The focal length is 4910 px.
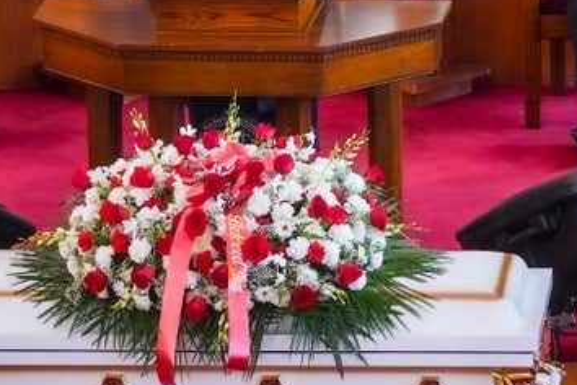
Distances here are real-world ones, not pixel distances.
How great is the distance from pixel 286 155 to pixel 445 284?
1.43 feet

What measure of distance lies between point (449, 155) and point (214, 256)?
6096 millimetres

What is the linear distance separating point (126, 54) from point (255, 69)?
1.03 ft

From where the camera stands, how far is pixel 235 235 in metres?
8.28

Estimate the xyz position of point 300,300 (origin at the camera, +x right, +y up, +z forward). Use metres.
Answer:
(0.02, -0.18, 8.28)

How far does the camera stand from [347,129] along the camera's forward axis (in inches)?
597

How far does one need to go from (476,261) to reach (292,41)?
2660mm

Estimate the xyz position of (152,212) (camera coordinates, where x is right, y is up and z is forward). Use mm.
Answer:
(-234, -35, 8446)

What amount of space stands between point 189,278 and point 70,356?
287mm

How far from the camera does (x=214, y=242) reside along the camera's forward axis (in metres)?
8.35

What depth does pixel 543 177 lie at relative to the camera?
13.9 meters

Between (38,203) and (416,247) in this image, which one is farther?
(38,203)

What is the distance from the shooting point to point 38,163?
14443mm

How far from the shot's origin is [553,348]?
10423mm

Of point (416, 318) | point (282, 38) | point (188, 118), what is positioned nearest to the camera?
point (416, 318)

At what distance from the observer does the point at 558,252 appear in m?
10.6

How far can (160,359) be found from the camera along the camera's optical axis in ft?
26.8

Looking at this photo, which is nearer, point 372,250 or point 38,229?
point 372,250

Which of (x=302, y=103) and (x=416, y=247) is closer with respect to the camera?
(x=416, y=247)

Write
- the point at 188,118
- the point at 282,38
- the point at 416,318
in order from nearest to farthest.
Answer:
the point at 416,318 < the point at 282,38 < the point at 188,118

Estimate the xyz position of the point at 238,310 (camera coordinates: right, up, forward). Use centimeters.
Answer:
(-8, -20, 820)

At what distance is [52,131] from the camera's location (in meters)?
15.1

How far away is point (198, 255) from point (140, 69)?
3429 millimetres
